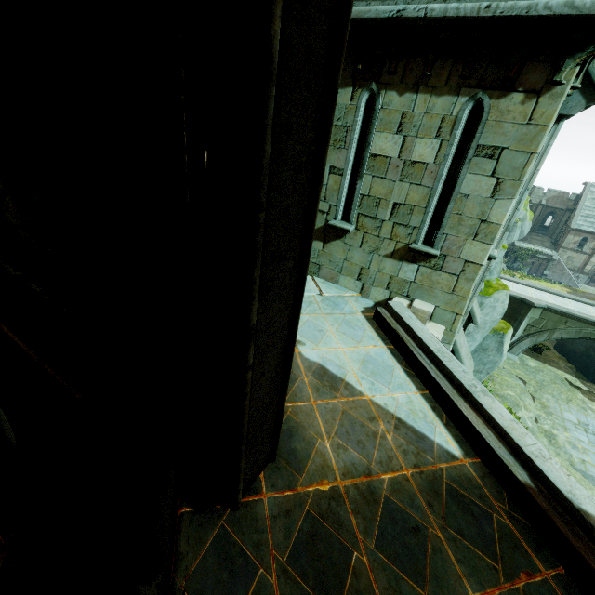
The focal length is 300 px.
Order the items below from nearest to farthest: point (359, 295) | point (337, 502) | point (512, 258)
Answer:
point (337, 502) → point (359, 295) → point (512, 258)

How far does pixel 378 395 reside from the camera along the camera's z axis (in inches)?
149

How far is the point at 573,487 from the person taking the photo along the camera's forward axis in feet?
8.74

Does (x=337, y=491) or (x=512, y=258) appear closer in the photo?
(x=337, y=491)

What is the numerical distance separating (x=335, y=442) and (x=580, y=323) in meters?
26.3

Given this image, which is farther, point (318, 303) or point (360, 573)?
point (318, 303)

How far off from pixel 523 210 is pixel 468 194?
5437 centimetres

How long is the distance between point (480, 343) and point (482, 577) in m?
14.7

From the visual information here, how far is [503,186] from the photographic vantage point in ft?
14.2

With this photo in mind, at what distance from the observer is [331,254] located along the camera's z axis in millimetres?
6172

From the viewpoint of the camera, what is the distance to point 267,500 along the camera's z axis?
256 cm

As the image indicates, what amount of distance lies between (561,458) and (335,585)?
20648 millimetres

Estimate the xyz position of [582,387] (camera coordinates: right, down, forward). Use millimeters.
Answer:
(20877, 6573, 21797)

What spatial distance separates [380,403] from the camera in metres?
3.69

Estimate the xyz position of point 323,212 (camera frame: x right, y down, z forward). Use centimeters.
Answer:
(53, -170, 595)

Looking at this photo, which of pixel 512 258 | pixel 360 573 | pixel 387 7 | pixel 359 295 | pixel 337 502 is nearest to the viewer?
pixel 360 573

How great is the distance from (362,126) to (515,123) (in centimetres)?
221

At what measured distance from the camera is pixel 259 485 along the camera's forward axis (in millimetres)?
2656

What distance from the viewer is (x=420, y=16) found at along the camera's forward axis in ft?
12.9

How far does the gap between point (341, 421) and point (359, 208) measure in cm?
382

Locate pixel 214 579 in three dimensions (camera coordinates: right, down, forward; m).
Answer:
(-0.58, 1.97, 2.08)

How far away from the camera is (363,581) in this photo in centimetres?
218

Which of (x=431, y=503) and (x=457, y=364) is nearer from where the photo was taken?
(x=431, y=503)
